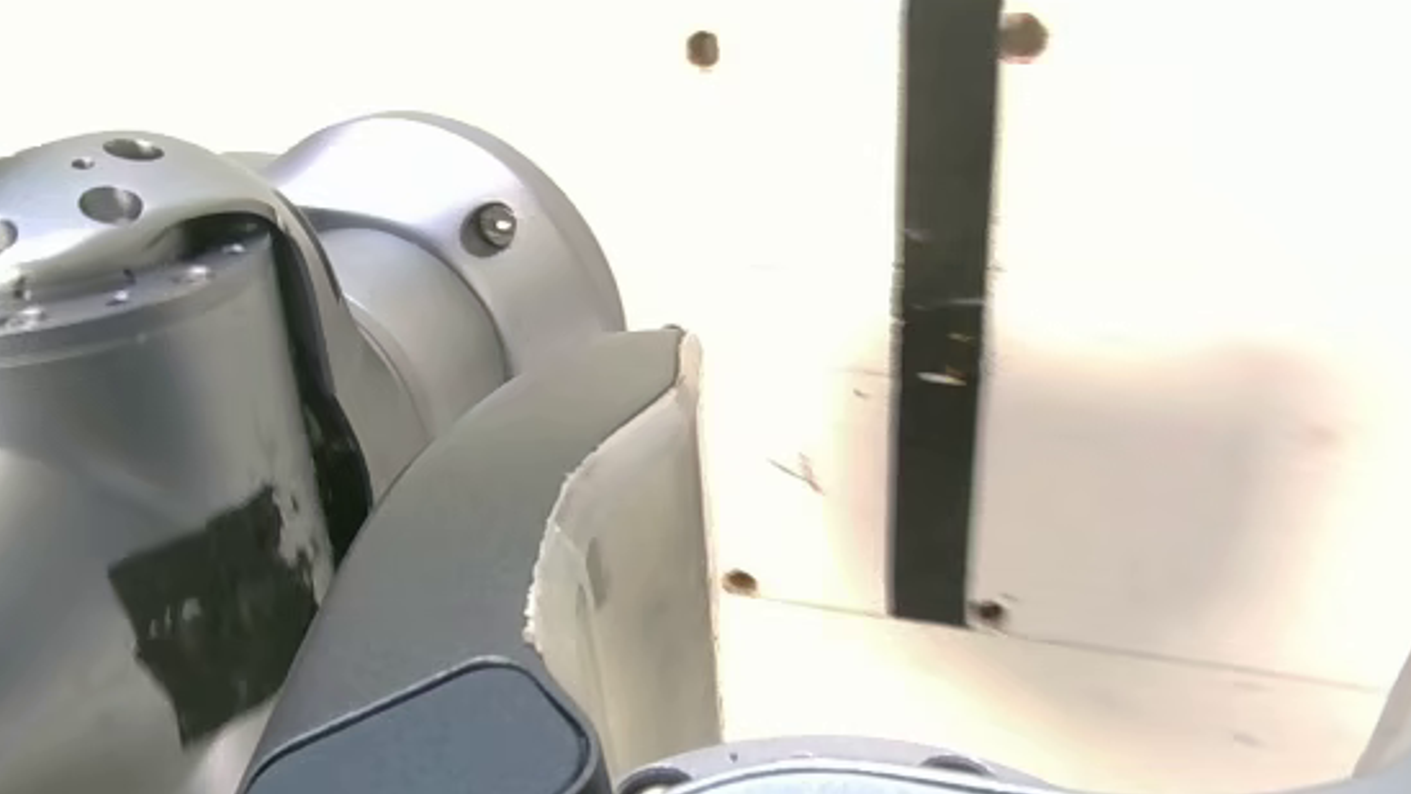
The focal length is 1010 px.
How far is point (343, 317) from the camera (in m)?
0.179
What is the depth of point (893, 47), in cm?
19.7
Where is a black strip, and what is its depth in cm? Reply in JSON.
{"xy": [952, 24], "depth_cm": 19.2}
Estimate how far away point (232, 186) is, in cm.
15.3
